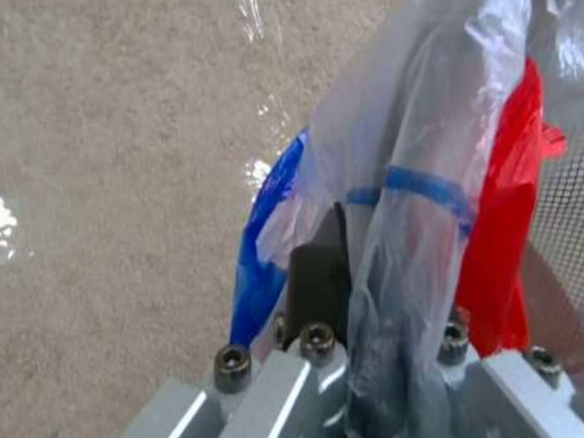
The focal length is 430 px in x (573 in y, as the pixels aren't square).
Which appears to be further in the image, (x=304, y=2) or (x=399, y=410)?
(x=304, y=2)

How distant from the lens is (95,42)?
39.4cm

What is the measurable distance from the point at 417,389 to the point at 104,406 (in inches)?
12.31

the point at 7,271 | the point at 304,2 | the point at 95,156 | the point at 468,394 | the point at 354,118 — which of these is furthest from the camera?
the point at 304,2

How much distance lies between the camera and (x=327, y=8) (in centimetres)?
49.7

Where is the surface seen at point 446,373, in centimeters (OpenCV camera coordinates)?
(3.5, 2.6, 9.4)

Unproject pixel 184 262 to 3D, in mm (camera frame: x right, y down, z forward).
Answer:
(-95, 29, 383)

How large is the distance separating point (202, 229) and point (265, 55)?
0.524 feet

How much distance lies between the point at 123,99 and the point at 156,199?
0.245 ft

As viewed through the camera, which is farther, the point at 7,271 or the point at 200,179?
the point at 200,179

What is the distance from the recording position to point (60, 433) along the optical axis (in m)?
0.324

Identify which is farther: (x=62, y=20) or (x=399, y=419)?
(x=62, y=20)

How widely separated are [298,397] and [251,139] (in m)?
0.362

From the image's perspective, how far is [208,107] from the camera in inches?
16.58

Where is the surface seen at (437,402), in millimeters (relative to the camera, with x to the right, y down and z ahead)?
(33, 31, 92)

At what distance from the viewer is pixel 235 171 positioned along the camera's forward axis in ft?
1.370

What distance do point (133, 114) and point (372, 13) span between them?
0.299 meters

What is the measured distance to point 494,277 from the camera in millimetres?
128

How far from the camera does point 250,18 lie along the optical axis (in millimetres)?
457

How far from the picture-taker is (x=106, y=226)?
366 millimetres

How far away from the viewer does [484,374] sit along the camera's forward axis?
0.269ft

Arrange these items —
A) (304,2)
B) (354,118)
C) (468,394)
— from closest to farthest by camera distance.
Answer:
1. (468,394)
2. (354,118)
3. (304,2)

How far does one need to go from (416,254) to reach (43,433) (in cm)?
33.1
